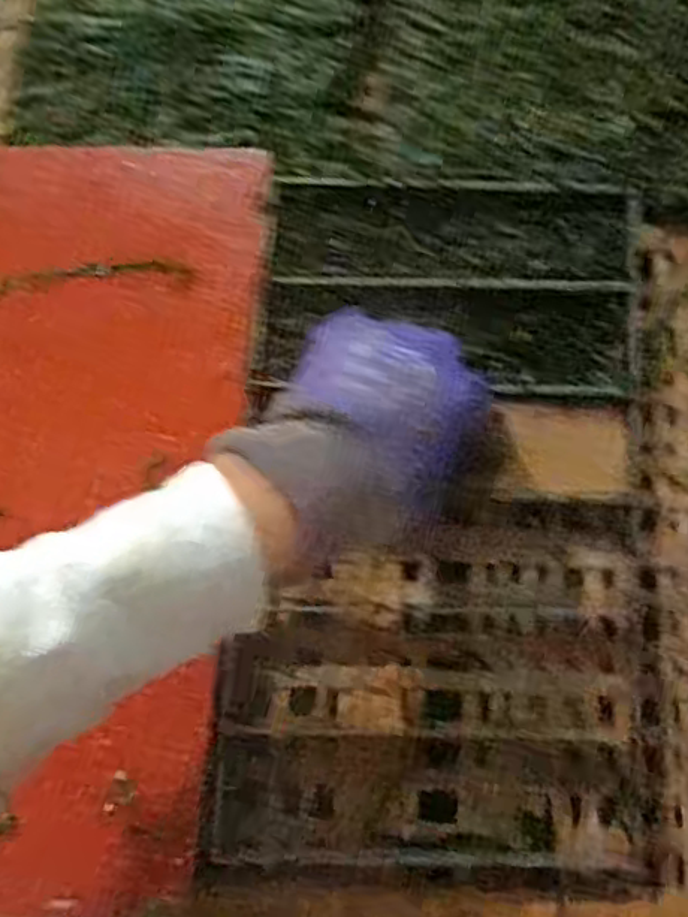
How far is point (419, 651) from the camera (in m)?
0.422
